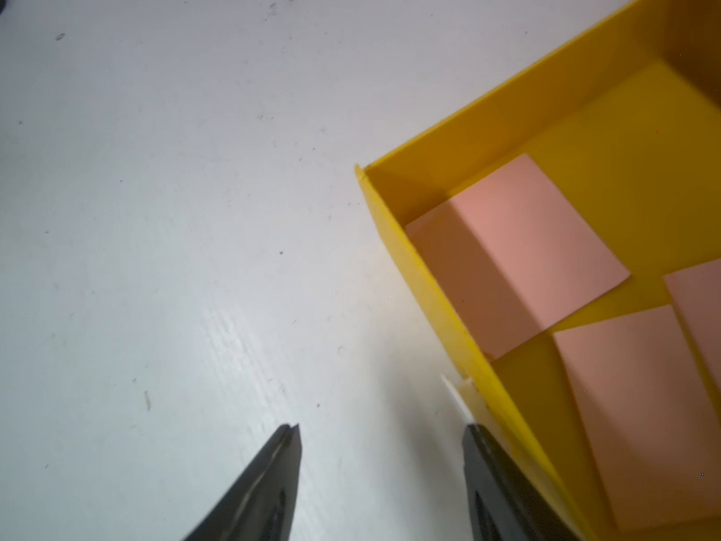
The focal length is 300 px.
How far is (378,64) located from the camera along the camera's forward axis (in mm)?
196

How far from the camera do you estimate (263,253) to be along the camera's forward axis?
17.7 cm

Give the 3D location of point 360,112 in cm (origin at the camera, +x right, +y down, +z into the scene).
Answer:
(0.1, -9.3, 19.0)

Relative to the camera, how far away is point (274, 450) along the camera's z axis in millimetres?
81

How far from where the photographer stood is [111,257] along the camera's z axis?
0.19m

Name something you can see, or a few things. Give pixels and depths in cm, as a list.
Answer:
- open bottom drawer [632, 149]: 15.4 cm
- white counter [128, 235]: 19.5 cm

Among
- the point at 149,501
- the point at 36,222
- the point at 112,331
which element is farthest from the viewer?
the point at 36,222

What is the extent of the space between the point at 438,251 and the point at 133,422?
0.594 feet

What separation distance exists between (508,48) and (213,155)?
0.20 meters

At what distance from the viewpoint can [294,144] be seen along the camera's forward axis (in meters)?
0.19

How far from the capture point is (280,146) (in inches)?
7.60

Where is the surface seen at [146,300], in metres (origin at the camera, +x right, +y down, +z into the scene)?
(-0.123, 0.016, 0.182)

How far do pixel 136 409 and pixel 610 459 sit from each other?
23.0cm

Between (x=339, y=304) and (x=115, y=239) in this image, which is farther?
(x=115, y=239)

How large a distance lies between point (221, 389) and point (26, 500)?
11.2 centimetres

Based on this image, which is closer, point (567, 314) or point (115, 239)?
point (567, 314)

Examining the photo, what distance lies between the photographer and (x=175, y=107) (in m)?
0.22

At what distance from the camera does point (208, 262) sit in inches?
7.14
